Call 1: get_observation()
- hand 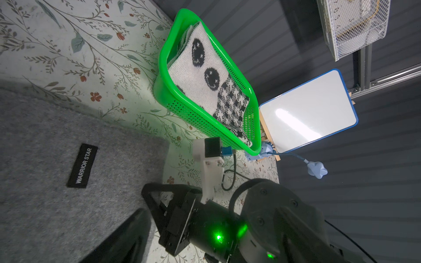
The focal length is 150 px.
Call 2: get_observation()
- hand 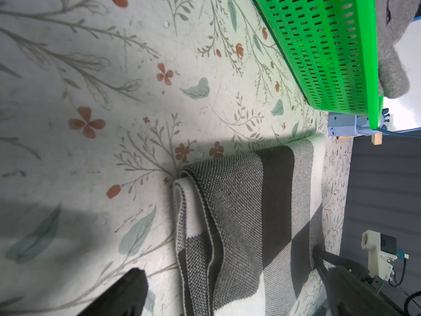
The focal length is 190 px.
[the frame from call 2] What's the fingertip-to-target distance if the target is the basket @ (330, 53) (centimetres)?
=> 21.6 cm
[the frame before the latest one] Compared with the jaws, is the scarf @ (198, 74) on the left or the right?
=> Left
